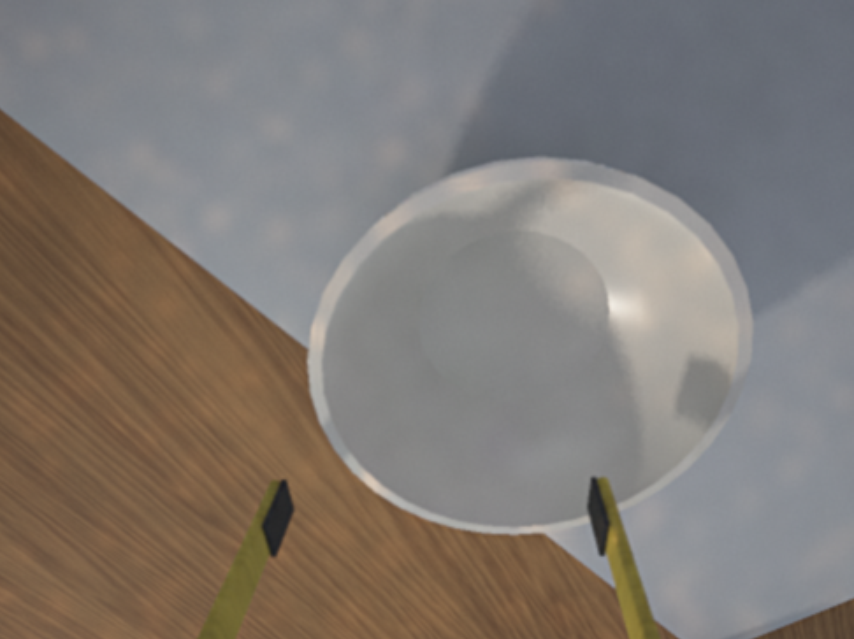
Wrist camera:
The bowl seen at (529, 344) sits 15 cm from the camera.
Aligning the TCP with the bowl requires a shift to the right.
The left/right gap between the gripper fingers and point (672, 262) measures 5 cm to the right.
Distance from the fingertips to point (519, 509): 3 cm.
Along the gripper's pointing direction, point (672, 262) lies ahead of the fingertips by 2 cm.
